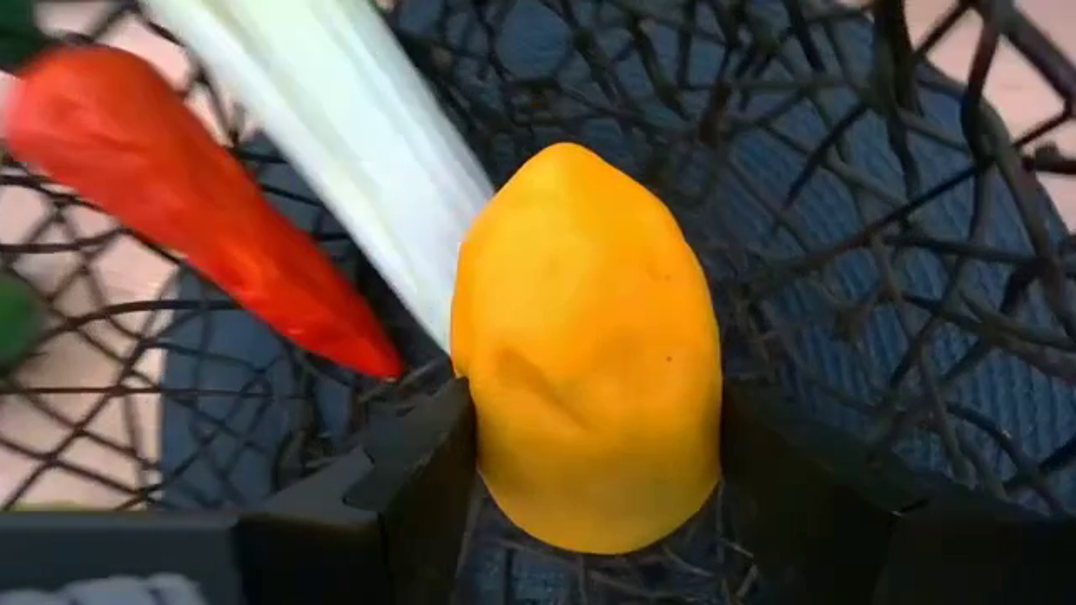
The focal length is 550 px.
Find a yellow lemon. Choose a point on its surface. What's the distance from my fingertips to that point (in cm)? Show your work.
Where the fingertips would meet: at (592, 398), depth ~ 10.9 cm
Yellow lemon: at (589, 347), depth ~ 8.8 cm
Forward = object depth - fingertip depth = 8.8 - 10.9 = -2.1 cm
Right of the fingertips ~ -0.3 cm
Down from the fingertips ~ -1.2 cm
Distance = sqrt(forward**2 + right**2 + down**2) = sqrt((-2.1)**2 + (-0.3)**2 + (-1.2)**2) = 2.4 cm
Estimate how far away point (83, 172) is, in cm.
14.1
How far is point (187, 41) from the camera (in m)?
0.125
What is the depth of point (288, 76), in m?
0.124
